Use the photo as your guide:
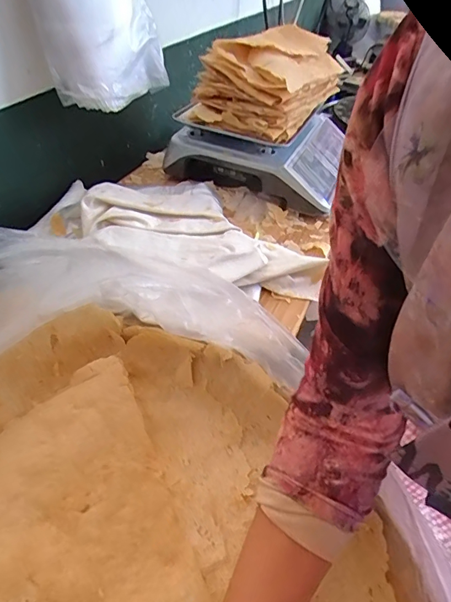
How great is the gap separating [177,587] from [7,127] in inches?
26.10

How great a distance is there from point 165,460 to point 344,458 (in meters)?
0.222

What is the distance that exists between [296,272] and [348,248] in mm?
381

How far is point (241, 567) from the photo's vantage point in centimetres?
33.9

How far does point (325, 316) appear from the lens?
322 millimetres

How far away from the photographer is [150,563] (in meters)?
0.406

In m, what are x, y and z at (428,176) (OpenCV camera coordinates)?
(0.102, -0.063, 0.218)

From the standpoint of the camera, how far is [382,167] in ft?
0.797

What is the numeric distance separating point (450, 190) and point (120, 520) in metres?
0.407

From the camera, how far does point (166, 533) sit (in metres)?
0.427

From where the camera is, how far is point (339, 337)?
315 millimetres

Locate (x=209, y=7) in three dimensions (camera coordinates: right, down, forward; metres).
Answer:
(-0.041, -0.773, 1.140)

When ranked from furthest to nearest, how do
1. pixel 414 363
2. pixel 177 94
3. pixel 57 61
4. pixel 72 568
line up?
pixel 177 94 > pixel 57 61 > pixel 72 568 > pixel 414 363

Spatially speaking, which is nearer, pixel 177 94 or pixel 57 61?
pixel 57 61

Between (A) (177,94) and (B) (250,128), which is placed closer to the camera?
(B) (250,128)

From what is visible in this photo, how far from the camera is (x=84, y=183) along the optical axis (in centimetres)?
86.5

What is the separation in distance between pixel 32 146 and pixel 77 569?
2.124ft

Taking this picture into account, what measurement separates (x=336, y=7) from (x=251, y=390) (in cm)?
225.5

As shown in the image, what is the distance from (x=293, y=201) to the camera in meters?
0.829

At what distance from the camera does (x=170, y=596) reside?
379 mm

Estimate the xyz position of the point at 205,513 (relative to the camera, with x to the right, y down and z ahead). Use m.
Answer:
(-0.020, 0.219, 0.446)

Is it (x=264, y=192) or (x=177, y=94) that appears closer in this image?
(x=264, y=192)

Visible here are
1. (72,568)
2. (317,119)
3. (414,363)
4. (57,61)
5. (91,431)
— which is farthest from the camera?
(317,119)
